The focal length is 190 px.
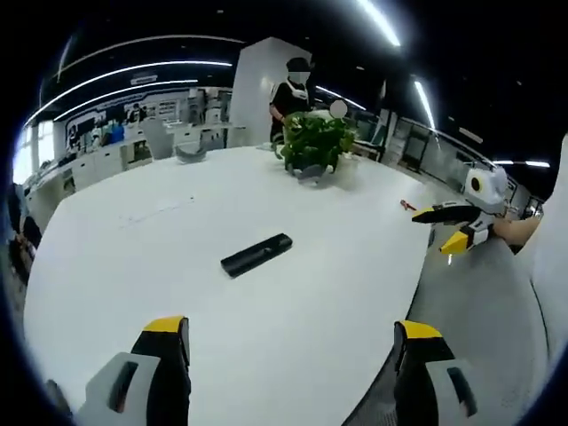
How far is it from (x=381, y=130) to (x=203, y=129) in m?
2.285

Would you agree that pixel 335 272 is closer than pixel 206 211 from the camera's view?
Yes

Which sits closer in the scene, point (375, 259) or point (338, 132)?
point (375, 259)

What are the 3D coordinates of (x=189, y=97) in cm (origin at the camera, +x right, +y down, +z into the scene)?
(-240.8, -304.3, 305.0)

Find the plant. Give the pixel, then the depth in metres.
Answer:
[312, 140], 0.676 metres

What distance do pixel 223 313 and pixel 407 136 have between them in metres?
5.965

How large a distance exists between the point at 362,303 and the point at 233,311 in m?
0.212

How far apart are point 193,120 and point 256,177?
3.314m

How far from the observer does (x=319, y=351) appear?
0.215 m

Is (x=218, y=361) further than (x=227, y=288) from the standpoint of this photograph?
No

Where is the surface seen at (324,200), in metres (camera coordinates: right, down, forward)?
(0.101, -0.091, 0.597)

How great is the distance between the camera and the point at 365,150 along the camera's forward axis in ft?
5.405

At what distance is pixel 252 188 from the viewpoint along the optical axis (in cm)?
59.6

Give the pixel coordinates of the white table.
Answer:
(133, 266)

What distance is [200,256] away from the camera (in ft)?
1.060

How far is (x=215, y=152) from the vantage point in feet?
3.144

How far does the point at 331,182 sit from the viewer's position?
0.755 metres

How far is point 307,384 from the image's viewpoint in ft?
0.568

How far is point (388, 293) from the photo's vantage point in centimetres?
31.4
